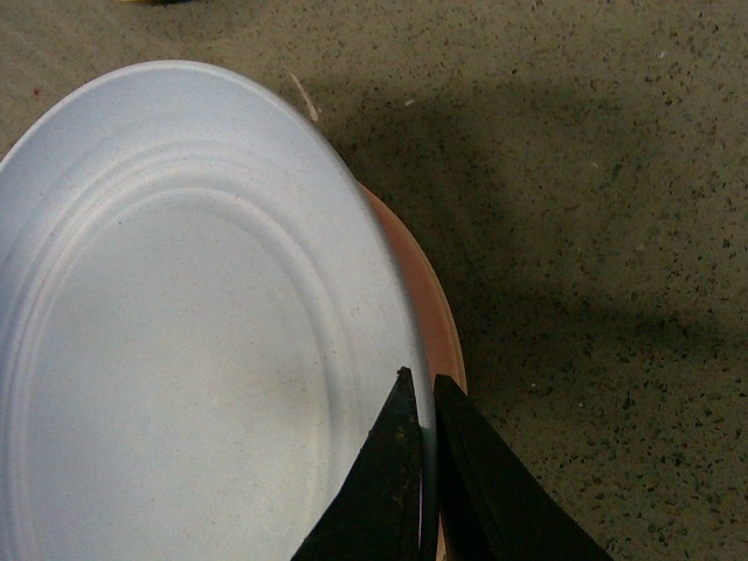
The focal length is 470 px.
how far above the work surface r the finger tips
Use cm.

8.3 cm

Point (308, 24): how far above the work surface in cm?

0.0 cm

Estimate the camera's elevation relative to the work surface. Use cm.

18.1 cm

